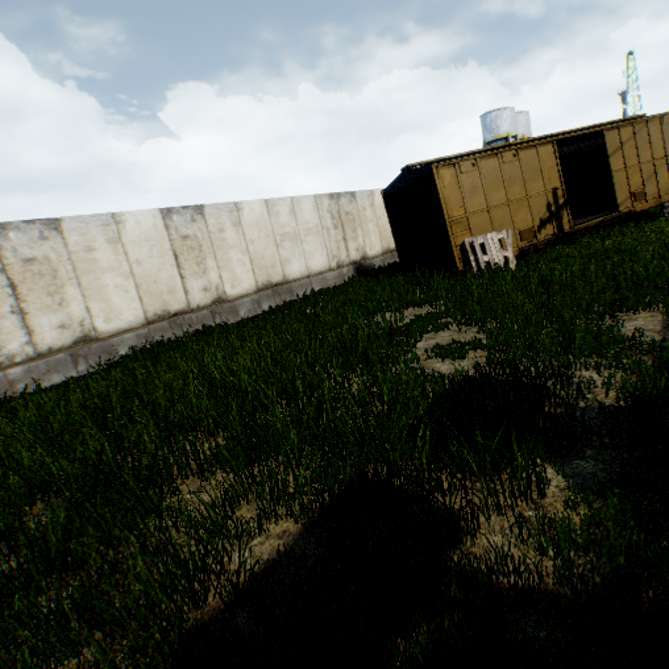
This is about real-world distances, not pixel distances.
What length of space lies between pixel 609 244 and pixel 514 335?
768cm

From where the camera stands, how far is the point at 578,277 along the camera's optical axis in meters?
8.26

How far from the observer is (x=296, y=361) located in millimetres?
6834

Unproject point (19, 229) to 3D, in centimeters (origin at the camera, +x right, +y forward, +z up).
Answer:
(-677, 950, 229)

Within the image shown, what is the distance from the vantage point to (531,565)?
2599mm

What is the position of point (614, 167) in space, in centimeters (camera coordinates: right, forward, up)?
(1035, 1458, 617)

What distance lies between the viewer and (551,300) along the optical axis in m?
7.17

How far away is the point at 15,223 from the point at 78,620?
935 centimetres

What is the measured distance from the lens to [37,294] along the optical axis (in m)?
9.77

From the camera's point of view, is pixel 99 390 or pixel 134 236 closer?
pixel 99 390

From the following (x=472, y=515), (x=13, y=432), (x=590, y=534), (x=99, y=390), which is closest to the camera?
(x=590, y=534)

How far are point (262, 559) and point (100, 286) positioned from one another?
958 centimetres

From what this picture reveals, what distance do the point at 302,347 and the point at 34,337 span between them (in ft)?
20.4

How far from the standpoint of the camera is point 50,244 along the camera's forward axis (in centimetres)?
992

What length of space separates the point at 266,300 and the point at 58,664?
11.9 metres

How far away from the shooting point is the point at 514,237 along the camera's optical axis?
13104 mm

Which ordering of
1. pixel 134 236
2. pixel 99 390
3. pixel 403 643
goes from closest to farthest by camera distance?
pixel 403 643 → pixel 99 390 → pixel 134 236

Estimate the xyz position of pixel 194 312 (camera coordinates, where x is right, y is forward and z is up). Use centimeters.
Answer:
(-400, 1241, 66)

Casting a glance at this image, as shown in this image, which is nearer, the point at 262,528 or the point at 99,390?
the point at 262,528

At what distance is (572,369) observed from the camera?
5091mm

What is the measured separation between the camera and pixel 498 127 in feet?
158

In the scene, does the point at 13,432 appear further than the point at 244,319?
No

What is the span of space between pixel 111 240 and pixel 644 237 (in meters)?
14.1
